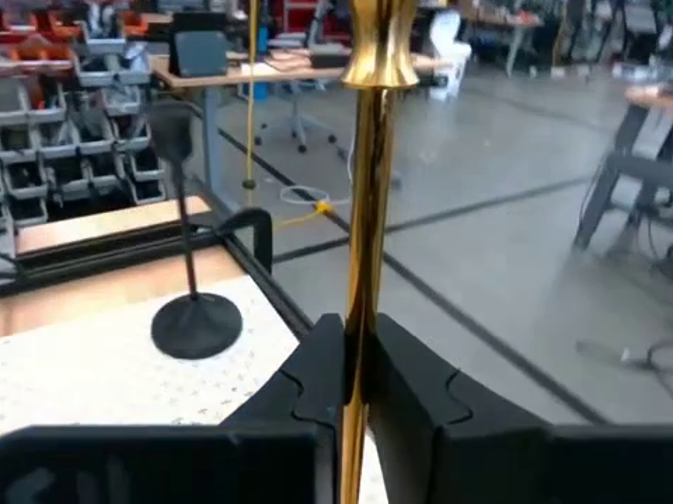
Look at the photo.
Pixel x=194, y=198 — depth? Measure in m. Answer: around 0.9 meters
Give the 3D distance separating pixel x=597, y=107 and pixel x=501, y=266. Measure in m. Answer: around 4.1 meters
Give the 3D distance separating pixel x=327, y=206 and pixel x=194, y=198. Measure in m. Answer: around 2.0 meters
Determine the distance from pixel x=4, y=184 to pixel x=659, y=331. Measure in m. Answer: around 2.9 meters
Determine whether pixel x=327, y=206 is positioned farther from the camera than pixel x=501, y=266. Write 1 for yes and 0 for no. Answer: 1
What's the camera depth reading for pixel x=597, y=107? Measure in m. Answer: around 5.4 meters
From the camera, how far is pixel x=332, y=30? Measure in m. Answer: around 3.5 meters
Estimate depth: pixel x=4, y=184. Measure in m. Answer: around 1.9 meters
